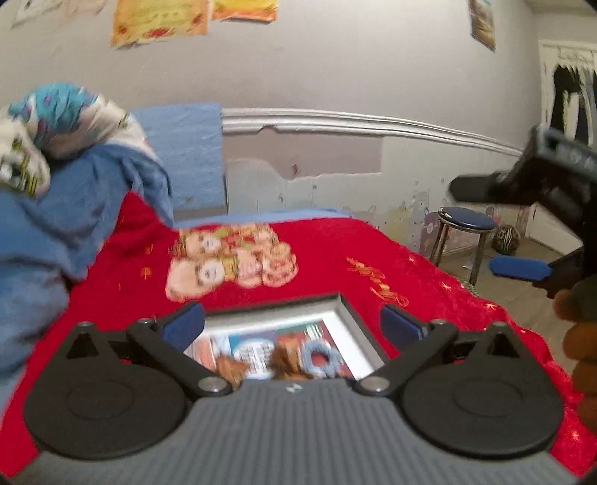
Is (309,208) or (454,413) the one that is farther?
(309,208)

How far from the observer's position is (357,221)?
0.874 m

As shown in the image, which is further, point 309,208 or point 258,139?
point 309,208

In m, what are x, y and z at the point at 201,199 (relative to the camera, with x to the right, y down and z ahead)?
(-0.363, -0.145, 1.031)

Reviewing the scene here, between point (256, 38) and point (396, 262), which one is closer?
point (396, 262)

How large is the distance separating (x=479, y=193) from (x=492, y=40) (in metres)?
2.144

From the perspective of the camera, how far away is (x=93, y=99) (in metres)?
0.528

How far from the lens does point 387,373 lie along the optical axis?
64mm

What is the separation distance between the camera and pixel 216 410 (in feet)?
0.165

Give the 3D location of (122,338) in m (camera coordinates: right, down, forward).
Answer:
(-0.062, 0.037, 0.081)

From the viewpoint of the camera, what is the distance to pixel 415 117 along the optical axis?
47.83 inches

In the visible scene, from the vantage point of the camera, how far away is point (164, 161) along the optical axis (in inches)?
36.51

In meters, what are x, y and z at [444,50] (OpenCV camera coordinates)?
(0.831, -1.036, 1.117)

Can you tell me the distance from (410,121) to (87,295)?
144.5cm

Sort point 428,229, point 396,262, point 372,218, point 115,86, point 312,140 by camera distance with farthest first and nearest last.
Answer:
point 428,229 > point 372,218 > point 312,140 > point 115,86 > point 396,262

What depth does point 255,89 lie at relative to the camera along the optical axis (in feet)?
3.101

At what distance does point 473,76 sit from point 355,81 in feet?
3.020

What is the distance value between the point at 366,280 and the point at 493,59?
1.925m

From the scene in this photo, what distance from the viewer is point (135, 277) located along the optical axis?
54.0cm

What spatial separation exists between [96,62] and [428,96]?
1529 mm

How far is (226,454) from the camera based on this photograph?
0.038m

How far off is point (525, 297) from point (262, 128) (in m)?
1.844

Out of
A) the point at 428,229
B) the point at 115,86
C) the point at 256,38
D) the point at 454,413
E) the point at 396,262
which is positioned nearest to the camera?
the point at 454,413
